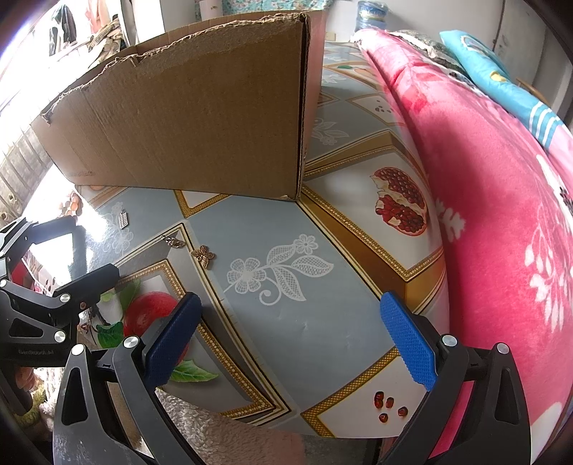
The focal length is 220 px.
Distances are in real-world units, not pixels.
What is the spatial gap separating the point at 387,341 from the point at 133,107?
0.633ft

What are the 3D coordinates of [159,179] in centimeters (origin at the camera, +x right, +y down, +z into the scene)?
(-10.2, -4.3, 14.2)

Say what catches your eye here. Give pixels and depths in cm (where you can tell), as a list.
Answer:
- butterfly charm (203, 254): 12.7 cm
- cardboard box (200, 118): 9.3 cm
- silver charm (123, 219): 14.1 cm
- pink floral blanket (501, 214)

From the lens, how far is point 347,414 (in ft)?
0.27

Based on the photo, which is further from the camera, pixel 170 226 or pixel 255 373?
pixel 170 226

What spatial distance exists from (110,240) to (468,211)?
31.1cm

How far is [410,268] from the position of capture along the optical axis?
122 millimetres

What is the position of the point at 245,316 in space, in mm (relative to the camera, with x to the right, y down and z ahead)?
(-25, 43, 109)

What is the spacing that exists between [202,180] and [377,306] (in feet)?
0.45

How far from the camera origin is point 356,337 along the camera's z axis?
0.341 feet

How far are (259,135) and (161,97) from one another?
58 mm

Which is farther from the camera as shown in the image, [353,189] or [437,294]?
[353,189]

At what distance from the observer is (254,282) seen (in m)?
0.12

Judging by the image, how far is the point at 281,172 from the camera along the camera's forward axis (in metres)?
0.12

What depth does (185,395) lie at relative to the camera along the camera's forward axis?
0.278 ft

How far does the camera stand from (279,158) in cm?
11.4

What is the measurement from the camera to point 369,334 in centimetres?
10.4
